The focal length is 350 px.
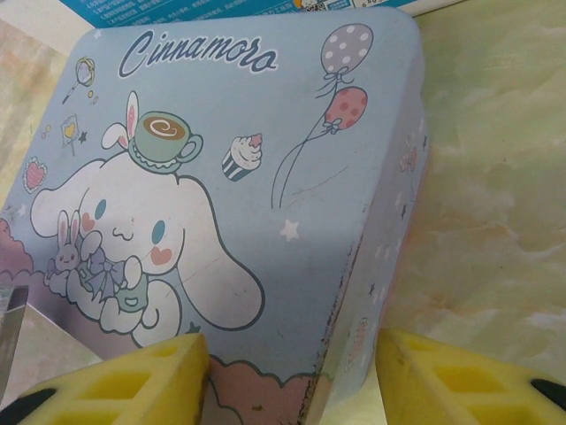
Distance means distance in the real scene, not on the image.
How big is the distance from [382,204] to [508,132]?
0.089m

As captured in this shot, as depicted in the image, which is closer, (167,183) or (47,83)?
(167,183)

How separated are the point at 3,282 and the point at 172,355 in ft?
0.403

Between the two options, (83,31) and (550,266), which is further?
(83,31)

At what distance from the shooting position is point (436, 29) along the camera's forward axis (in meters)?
0.171

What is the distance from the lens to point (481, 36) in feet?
0.524

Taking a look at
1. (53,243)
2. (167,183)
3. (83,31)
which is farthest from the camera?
(83,31)

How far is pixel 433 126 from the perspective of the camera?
15.9 cm

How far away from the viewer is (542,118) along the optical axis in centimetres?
14.0

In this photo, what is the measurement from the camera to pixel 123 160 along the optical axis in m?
0.133

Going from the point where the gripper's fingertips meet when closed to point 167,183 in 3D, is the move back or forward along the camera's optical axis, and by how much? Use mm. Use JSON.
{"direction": "forward", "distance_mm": 26}

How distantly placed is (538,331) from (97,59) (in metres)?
0.217

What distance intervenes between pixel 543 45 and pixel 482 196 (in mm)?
71

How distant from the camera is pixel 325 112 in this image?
0.325 ft

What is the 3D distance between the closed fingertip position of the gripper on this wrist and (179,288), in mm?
38

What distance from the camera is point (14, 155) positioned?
0.334 meters

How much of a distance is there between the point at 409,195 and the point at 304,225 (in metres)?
0.057

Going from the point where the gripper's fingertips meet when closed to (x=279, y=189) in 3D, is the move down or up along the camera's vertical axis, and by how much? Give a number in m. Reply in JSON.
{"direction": "up", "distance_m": 0.043}

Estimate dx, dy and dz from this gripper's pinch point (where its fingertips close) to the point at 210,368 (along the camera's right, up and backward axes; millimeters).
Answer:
(-22, -6, -1)

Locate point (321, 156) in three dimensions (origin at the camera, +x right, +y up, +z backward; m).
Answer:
(0.010, 0.016, -0.096)

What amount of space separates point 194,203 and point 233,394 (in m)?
0.057

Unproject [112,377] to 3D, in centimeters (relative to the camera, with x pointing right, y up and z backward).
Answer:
(-3.6, -3.4, -7.1)

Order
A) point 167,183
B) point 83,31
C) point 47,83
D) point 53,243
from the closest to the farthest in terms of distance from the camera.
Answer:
point 167,183 < point 53,243 < point 83,31 < point 47,83

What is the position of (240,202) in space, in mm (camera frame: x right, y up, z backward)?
(-13, 3, -104)

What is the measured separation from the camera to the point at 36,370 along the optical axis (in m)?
0.238

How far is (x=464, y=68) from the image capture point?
160mm
